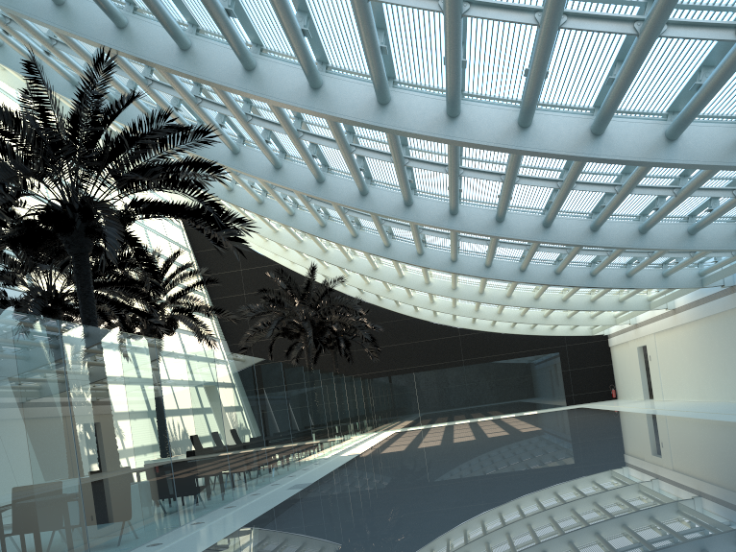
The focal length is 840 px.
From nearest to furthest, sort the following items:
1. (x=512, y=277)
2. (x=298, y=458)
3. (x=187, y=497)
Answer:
(x=187, y=497)
(x=298, y=458)
(x=512, y=277)

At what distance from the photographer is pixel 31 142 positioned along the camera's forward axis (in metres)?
12.3

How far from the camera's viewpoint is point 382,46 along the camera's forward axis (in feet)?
33.8

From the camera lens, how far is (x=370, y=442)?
102 feet

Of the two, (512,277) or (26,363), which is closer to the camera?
(26,363)

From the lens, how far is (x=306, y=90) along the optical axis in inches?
468

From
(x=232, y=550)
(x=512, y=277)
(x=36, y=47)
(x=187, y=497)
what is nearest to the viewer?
(x=232, y=550)

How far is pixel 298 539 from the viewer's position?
29.3ft

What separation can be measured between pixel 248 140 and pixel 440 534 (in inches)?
478

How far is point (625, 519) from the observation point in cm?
737

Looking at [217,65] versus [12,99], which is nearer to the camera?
[217,65]

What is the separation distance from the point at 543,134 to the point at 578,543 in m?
6.37

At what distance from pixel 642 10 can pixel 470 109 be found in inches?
125

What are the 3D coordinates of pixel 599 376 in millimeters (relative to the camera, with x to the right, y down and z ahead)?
(11405, 4964, 40965)

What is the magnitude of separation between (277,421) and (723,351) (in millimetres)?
13739

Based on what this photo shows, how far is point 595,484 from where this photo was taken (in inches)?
400

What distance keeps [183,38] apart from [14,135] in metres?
2.69

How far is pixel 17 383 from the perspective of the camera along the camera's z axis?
777 centimetres

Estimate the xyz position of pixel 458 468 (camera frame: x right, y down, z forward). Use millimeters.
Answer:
(1650, 3491, 14874)

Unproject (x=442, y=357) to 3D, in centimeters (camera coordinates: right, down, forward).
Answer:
(374, 410, 4188)

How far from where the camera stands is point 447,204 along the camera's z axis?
17.7 meters

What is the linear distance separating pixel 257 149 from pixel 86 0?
22.4 feet
